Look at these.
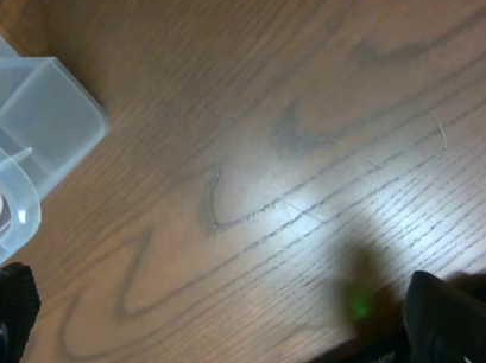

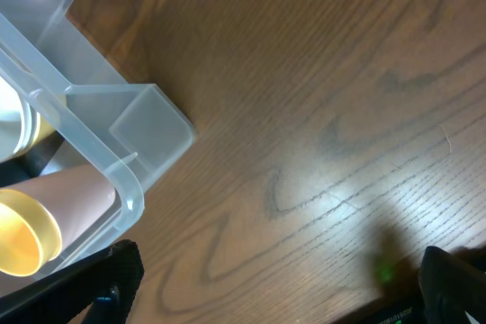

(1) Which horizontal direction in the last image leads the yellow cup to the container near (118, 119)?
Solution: right
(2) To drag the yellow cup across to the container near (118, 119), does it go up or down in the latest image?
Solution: up
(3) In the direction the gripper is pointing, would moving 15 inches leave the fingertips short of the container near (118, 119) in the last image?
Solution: nope
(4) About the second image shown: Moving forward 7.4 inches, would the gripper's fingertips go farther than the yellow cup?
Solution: yep
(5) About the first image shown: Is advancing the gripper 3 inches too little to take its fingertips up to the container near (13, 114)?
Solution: yep
